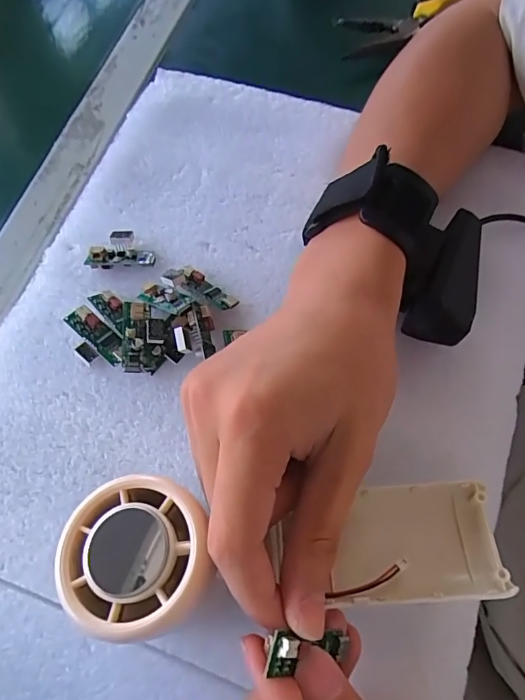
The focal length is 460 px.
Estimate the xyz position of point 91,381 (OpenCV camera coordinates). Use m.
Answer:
(-0.091, 0.017, 0.247)

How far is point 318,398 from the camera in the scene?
0.157 meters

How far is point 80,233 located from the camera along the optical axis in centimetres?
28.3

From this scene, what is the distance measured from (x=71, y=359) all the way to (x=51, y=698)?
15.4 cm

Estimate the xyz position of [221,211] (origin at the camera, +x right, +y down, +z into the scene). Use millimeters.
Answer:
(-26, -86, 287)

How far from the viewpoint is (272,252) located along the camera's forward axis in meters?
0.272

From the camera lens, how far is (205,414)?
0.161m

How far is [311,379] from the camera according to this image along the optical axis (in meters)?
0.158

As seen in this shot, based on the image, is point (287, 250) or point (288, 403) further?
point (287, 250)

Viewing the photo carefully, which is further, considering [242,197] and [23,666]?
[242,197]

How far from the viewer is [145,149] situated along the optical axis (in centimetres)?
30.5

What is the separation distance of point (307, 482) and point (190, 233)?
0.174 meters

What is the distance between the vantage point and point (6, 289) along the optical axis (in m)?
0.306

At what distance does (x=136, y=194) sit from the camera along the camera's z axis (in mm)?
294

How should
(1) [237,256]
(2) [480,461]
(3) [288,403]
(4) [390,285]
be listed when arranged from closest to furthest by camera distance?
1. (3) [288,403]
2. (4) [390,285]
3. (2) [480,461]
4. (1) [237,256]

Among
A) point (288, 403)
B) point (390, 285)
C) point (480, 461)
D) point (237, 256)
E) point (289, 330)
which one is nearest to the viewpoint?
point (288, 403)

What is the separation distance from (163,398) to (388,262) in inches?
5.09

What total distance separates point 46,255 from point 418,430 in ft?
0.766

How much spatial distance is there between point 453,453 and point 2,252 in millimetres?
309

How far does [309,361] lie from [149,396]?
0.111 metres

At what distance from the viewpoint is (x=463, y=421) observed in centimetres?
23.5

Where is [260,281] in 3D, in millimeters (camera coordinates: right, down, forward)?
(-1, -39, 264)

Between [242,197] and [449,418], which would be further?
[242,197]
